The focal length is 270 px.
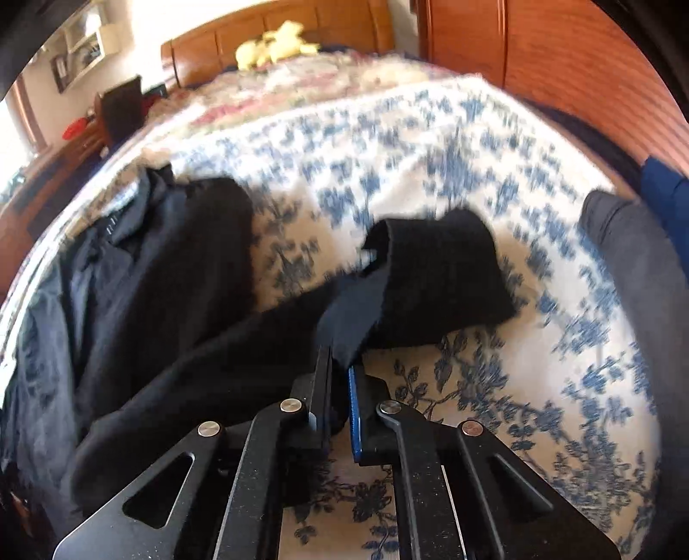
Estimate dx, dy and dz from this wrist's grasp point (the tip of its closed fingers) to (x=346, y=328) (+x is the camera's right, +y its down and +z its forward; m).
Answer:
(0.003, -0.015, 0.001)

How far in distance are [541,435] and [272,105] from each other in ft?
2.564

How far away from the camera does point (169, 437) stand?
100mm

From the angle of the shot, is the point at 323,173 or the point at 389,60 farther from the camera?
the point at 389,60

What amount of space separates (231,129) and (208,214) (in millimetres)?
422

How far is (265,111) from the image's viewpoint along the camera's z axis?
1.747 ft

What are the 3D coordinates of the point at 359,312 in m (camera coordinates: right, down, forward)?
(0.011, 0.014, 0.131)

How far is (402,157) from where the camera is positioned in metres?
0.273

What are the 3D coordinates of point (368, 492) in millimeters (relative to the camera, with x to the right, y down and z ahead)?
(16, 104, 104)

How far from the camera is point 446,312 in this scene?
0.435ft

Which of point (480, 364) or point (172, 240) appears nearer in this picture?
point (480, 364)

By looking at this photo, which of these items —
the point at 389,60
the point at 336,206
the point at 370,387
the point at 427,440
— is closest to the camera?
the point at 427,440

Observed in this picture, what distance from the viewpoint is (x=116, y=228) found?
0.288 meters

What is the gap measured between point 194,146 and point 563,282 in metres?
0.651

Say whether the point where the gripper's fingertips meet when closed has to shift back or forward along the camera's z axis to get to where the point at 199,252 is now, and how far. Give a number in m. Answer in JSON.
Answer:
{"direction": "forward", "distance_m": 0.046}

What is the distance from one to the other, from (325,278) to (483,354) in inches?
4.73

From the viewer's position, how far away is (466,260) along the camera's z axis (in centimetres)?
13.6

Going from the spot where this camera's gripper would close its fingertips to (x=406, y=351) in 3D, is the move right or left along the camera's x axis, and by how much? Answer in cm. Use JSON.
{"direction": "right", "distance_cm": 4.0}

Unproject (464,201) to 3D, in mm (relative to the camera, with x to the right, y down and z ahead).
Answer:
(119, -79, 219)

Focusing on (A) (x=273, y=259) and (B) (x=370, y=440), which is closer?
(B) (x=370, y=440)

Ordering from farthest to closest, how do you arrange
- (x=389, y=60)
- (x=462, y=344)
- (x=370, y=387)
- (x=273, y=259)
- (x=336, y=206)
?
(x=389, y=60) → (x=336, y=206) → (x=273, y=259) → (x=462, y=344) → (x=370, y=387)

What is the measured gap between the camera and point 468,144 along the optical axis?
0.270m

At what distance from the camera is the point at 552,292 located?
145mm

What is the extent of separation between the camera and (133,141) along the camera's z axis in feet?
2.461

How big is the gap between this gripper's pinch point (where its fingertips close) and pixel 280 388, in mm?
35

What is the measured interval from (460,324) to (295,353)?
97mm

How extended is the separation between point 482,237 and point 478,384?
0.088 m
